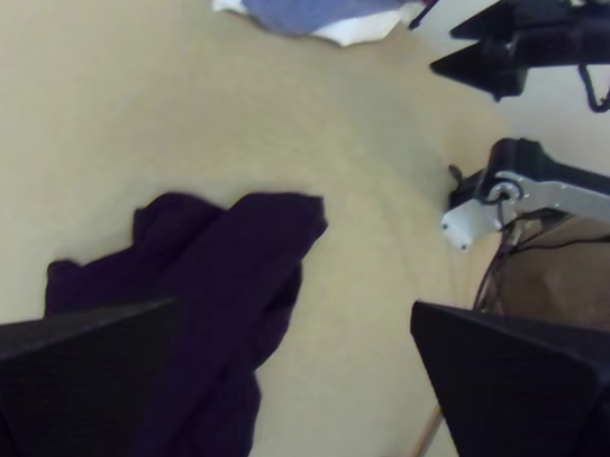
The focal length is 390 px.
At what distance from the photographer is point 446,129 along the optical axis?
1.768 feet

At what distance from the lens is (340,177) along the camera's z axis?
42.9 centimetres

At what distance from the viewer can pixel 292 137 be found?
42.0 cm

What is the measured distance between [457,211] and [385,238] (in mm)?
109

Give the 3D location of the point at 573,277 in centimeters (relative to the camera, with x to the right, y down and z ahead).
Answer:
(67.7, 13.1, 80.3)

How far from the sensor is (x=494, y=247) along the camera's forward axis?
50.2 cm

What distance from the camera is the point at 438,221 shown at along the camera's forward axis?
0.47m

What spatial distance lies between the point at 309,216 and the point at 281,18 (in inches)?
10.56

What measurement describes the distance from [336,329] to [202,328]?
144mm

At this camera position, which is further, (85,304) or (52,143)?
(52,143)

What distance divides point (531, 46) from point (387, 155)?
0.23 m

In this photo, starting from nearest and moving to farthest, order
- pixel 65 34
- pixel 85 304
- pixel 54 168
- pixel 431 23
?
pixel 85 304
pixel 54 168
pixel 65 34
pixel 431 23

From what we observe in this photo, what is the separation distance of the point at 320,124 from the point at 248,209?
0.540 feet

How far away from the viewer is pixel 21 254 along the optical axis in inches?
10.65

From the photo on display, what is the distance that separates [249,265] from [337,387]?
15.1cm

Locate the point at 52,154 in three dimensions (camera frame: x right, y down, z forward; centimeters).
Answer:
(-23.9, -6.8, 30.6)

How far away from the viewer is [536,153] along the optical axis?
37.4 cm

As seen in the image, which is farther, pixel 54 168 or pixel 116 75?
pixel 116 75

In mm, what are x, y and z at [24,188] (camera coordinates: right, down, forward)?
(-256, -34, 286)

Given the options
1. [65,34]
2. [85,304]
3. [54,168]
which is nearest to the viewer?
[85,304]

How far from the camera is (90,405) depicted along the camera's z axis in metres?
0.06

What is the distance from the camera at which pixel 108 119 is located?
13.37 inches

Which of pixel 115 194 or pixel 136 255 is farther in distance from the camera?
pixel 115 194
